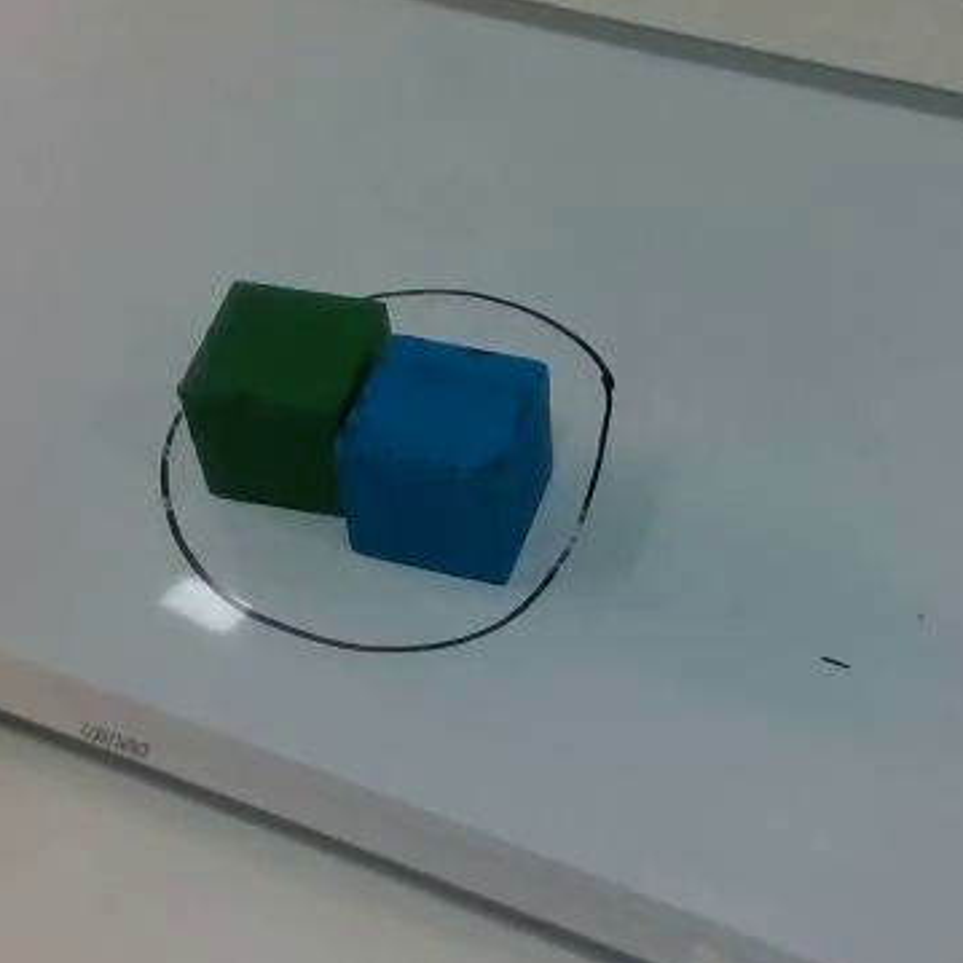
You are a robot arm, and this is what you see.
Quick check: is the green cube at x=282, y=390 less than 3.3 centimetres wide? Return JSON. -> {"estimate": false}
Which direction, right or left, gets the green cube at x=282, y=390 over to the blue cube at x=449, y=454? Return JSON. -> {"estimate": "right"}
